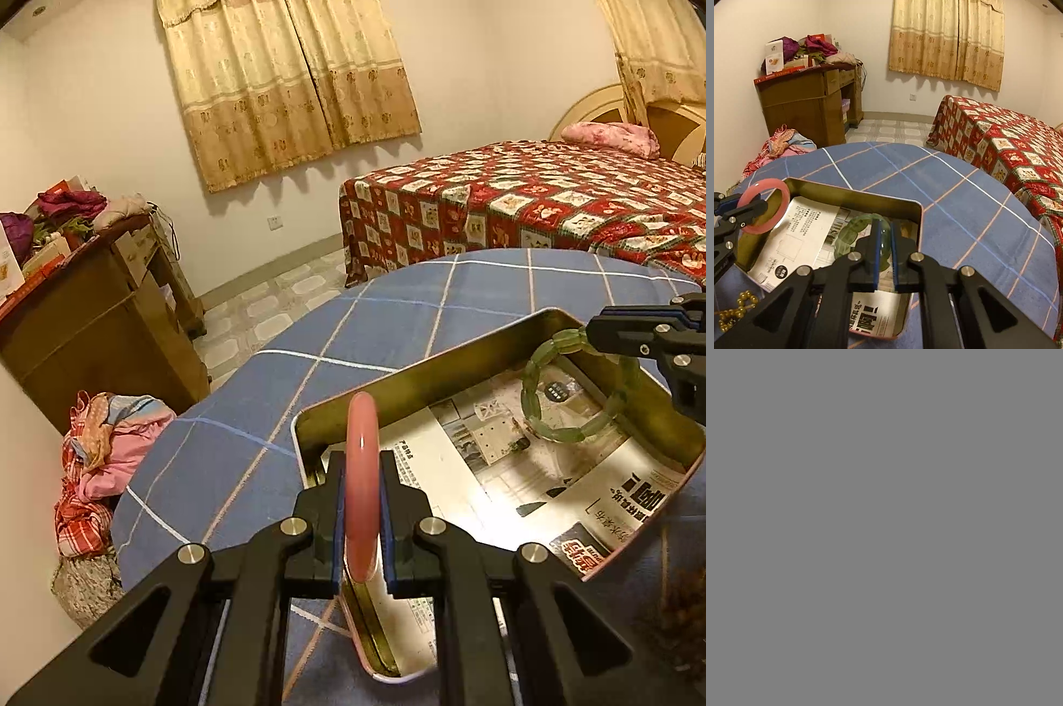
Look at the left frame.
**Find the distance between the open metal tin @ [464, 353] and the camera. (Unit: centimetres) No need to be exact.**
About 21 cm.

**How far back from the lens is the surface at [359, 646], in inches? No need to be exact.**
About 3 in.

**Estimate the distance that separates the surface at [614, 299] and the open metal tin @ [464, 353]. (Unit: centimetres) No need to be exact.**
About 21 cm.

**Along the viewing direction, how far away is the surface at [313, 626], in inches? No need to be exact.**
About 5 in.

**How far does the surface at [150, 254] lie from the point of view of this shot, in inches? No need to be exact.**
About 50 in.

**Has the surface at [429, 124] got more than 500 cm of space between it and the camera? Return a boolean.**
False

